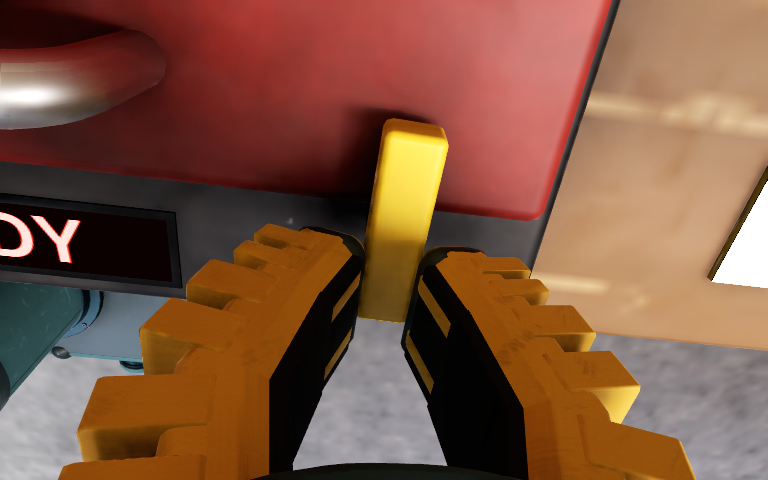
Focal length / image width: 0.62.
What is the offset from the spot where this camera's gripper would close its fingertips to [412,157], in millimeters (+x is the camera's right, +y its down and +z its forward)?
(6, -36, -15)

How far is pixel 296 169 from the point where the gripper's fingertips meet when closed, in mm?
41

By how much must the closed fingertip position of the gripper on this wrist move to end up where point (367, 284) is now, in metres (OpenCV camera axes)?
(-0.004, -0.007, 0.001)

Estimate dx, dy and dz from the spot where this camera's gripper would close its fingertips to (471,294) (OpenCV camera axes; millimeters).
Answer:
(18, -7, -15)

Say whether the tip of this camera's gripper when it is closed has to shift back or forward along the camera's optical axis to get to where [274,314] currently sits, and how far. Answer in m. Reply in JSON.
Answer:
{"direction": "back", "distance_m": 0.032}

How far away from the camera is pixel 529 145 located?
11.5 cm

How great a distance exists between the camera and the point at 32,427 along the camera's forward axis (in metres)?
1.555

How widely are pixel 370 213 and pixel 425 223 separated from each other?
13 mm

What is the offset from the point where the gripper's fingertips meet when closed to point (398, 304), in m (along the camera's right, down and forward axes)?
(0.004, -0.002, 0.004)

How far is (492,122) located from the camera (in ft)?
0.367

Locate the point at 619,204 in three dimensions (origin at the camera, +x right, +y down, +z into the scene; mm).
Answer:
(105, -16, 217)

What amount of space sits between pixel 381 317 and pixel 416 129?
48 millimetres

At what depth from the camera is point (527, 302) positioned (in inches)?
3.99

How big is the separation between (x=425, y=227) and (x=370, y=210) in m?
0.013

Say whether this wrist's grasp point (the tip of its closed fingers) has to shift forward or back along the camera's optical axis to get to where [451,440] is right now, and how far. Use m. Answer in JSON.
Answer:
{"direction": "back", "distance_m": 0.019}

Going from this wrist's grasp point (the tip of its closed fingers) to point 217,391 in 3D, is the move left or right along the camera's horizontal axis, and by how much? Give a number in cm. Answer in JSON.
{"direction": "left", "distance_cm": 2.4}

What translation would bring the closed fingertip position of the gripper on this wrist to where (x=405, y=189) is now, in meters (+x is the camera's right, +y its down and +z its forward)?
(0.005, -0.029, -0.011)

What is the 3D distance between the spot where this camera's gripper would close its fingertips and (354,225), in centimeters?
6.0

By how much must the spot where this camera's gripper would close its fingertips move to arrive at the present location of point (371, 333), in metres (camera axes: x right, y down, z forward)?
(-0.035, 0.244, 1.245)

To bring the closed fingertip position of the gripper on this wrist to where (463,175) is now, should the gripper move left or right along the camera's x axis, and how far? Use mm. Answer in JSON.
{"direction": "right", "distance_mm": 19}
